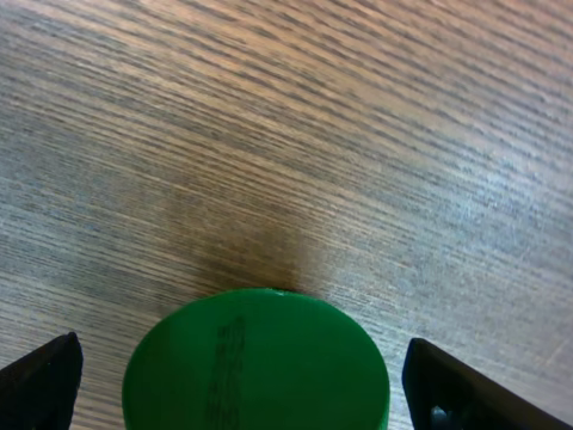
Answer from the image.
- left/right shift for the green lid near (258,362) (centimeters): right by 0.4
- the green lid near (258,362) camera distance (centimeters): 9.6
